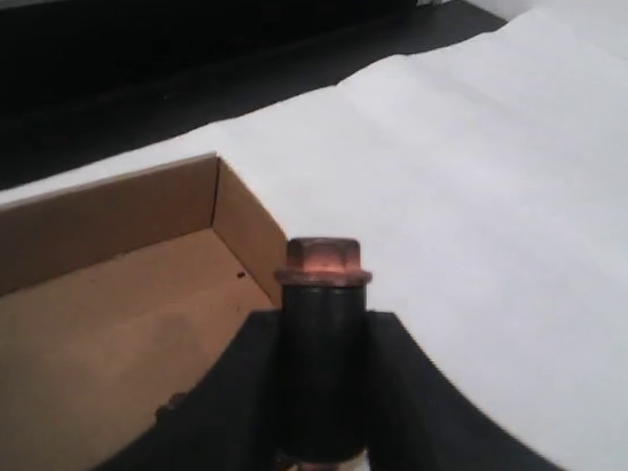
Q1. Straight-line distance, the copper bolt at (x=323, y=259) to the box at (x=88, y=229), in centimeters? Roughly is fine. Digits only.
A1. 20

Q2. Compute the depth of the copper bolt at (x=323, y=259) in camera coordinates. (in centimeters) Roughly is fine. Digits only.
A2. 11

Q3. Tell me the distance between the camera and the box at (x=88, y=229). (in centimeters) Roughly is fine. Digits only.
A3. 28

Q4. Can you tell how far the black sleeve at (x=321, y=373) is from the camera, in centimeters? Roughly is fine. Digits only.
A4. 11

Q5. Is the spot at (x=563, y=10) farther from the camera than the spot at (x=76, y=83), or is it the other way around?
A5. spot at (x=563, y=10)

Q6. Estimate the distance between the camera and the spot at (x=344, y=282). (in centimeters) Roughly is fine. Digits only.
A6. 11

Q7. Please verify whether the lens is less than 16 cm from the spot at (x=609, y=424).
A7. Nope.

